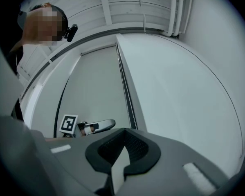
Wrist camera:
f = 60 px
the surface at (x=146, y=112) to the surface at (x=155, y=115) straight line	2.5 centimetres
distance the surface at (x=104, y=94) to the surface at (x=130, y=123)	29.3 centimetres
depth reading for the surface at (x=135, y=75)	22.5 centimetres
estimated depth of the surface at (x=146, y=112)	15.5 centimetres
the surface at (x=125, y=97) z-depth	45.0 centimetres
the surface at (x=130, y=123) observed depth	36.2 centimetres
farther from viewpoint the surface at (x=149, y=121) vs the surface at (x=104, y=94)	the surface at (x=104, y=94)
